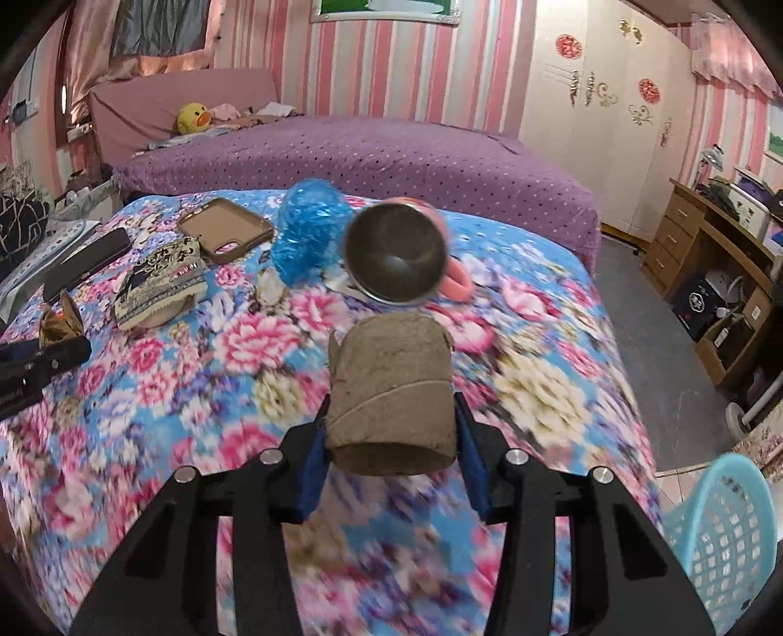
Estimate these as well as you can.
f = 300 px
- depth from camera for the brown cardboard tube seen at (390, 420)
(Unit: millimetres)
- 89 millimetres
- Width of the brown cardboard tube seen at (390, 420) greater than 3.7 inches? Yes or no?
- no
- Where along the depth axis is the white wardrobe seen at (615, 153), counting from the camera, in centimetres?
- 155.6 centimetres
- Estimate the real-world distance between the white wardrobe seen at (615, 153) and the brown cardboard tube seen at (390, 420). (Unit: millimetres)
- 2606 millimetres
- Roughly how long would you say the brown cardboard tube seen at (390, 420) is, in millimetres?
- 64 millimetres
